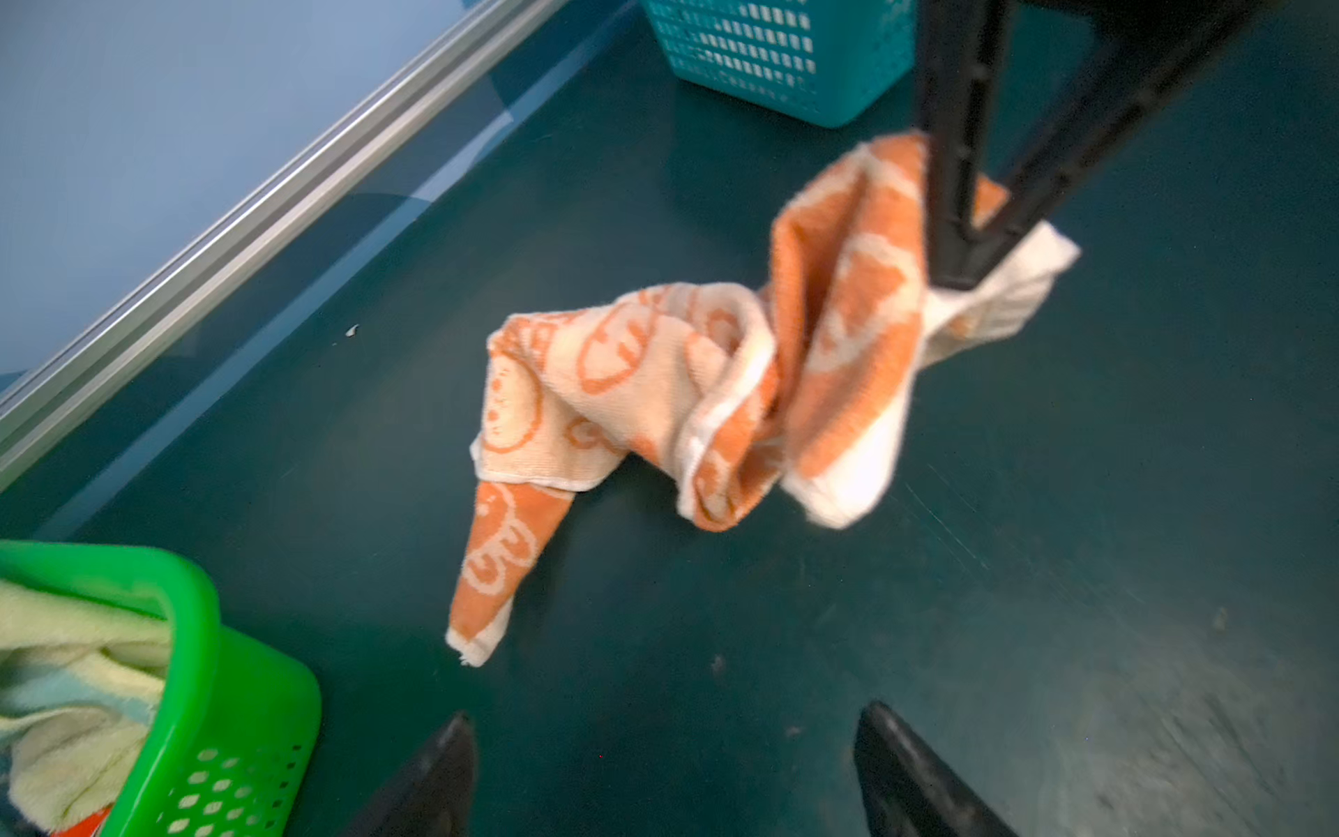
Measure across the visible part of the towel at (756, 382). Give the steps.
Real size: about 23.9 cm
Edge pixels: (474, 521), (1059, 234)
Size in the image = sqrt((1059 - 474)^2 + (521 - 234)^2) = 652 px
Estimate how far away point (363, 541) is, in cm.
28.5
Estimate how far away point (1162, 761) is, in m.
0.16
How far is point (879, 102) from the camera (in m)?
0.34
